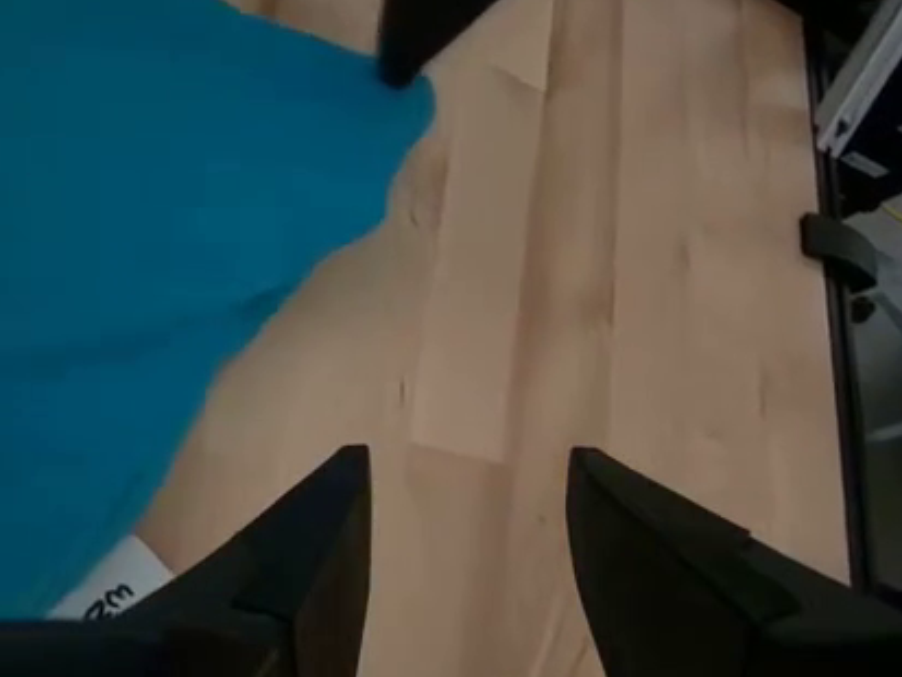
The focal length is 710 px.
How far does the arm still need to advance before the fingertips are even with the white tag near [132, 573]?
Estimated 81 mm.
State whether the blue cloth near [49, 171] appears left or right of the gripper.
I'd say left.
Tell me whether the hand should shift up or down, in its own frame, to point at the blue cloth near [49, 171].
Move up.
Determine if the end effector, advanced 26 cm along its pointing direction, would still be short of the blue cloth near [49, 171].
No.
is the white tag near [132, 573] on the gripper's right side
No.
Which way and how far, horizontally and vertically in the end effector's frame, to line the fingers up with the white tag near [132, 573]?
Move 97 mm to the left and 77 mm down.
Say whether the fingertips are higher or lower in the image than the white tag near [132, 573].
In the image, the fingertips appear higher than the white tag near [132, 573].
